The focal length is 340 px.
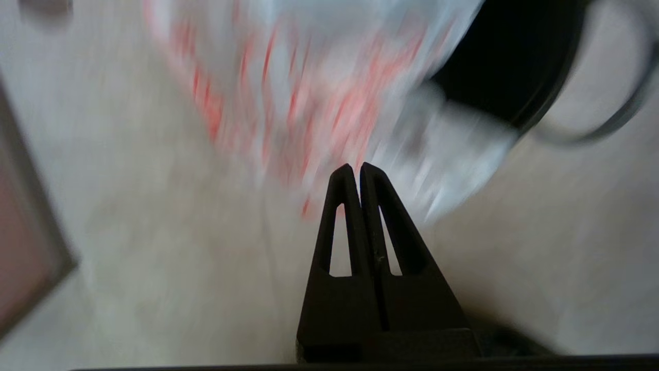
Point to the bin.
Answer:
(507, 67)

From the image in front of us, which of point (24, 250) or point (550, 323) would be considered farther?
point (550, 323)

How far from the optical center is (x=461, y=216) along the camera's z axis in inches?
25.05

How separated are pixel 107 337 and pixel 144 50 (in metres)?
0.466

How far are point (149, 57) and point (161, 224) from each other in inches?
9.75

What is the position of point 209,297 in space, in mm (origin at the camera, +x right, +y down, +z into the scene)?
(-209, 189, 589)

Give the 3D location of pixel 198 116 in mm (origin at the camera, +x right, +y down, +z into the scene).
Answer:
(-190, -106, 492)

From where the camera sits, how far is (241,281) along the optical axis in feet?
1.952

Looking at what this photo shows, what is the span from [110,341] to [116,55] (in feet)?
1.505

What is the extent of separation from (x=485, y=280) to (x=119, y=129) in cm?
72.5

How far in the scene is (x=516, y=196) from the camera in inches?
25.49

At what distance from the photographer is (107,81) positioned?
0.465 m

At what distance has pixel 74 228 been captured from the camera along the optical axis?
19.77 inches

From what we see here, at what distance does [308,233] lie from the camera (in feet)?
1.943

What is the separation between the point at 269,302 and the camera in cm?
62.2

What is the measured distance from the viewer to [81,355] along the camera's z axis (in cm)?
56.4

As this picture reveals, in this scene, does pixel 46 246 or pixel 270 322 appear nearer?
pixel 46 246
